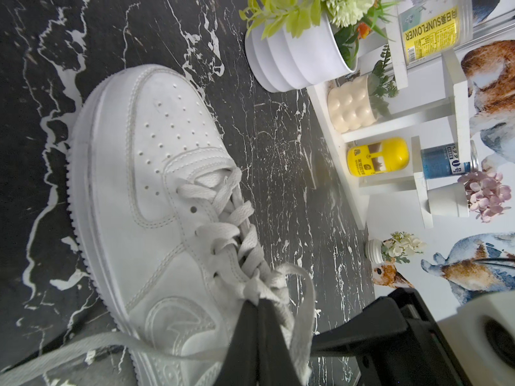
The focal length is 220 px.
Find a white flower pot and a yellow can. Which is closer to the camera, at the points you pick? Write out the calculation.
White flower pot: pixel (290, 63), depth ≈ 26.1 cm
Yellow can: pixel (385, 156), depth ≈ 47.9 cm
Compare the depths: 26.1 < 47.9
Answer: white flower pot
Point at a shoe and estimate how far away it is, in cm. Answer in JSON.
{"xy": [172, 250], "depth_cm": 12.3}
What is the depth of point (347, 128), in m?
0.486
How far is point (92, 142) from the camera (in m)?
0.125
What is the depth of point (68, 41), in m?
0.146
